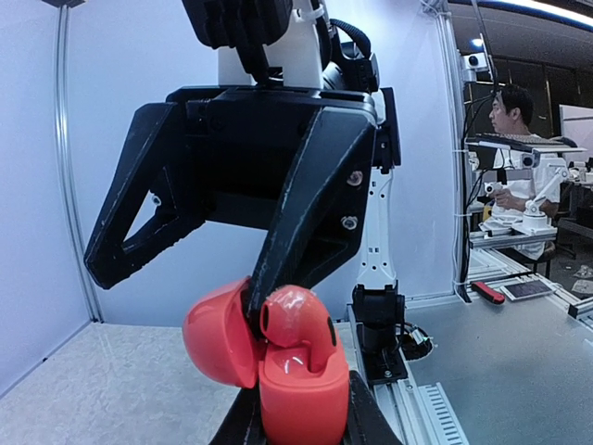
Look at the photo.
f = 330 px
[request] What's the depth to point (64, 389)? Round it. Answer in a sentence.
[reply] Point (64, 389) has a depth from the camera of 47 cm.
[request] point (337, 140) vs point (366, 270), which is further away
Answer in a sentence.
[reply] Between point (337, 140) and point (366, 270), the more distant from the lens is point (366, 270).
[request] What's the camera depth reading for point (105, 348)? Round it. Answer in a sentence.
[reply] The camera depth at point (105, 348) is 64 cm.
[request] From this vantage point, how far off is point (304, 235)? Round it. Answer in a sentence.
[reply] Point (304, 235) lies at roughly 10 cm from the camera.
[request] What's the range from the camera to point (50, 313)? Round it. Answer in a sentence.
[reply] The depth of point (50, 313) is 65 cm.
